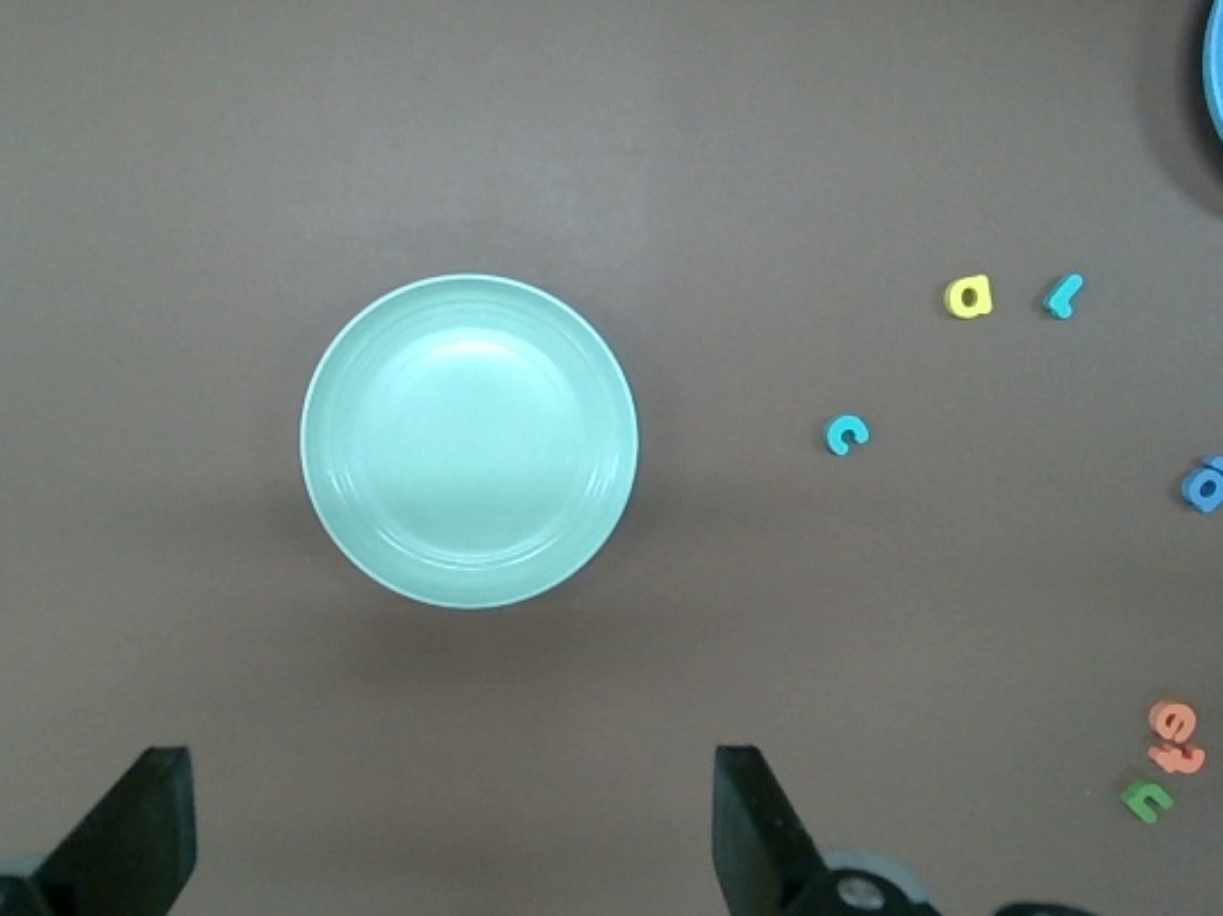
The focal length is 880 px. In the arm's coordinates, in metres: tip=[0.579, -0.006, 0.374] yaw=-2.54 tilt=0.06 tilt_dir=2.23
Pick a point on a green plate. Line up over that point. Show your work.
Green plate: pixel (467, 410)
Where the gripper would land: (493, 445)
Offset right in the image ≈ -0.015 m
Offset up in the image ≈ 0.021 m
Image right, in the arm's axes = (cos(yaw), sin(yaw)) = (cos(-2.54), sin(-2.54)) = (-0.824, -0.566)
Image up, in the arm's axes = (-sin(yaw), cos(yaw)) = (0.566, -0.824)
Move = offset right × image right + offset up × image up = -0.015 × (-0.824, -0.566) + 0.021 × (0.566, -0.824) = (0.024, -0.009) m
Target = tip + move = (0.579, -0.006) + (0.024, -0.009) = (0.603, -0.015) m
Length of the move = √(0.024² + (-0.009)²) = 0.026 m
Lined up to begin with (within 0.02 m)? 0.026 ≥ 0.02, so no
